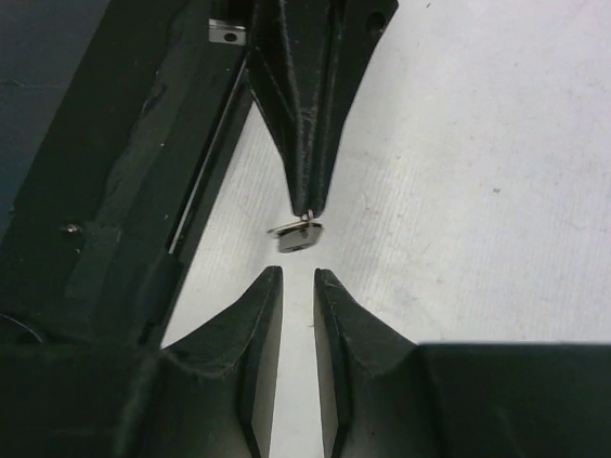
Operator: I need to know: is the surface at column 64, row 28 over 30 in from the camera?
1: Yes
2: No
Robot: 2
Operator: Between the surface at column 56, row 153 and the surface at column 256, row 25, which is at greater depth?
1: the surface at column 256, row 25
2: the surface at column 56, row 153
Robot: 2
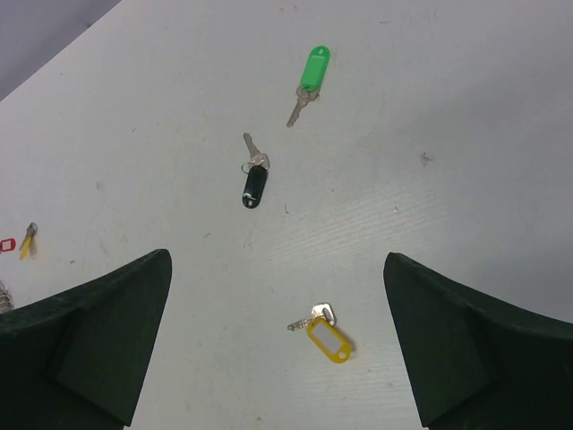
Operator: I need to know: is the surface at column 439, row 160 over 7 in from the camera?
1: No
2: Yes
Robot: 2
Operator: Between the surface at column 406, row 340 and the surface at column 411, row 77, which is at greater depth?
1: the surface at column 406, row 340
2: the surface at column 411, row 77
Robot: 2
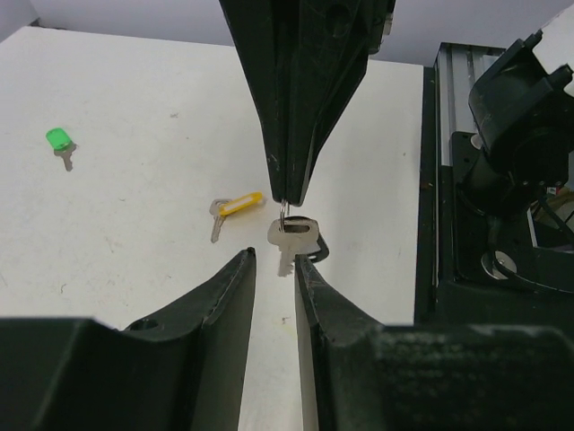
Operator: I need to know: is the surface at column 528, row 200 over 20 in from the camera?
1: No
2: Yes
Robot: 1
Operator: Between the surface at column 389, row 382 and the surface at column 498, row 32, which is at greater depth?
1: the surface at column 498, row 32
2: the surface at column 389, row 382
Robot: 1
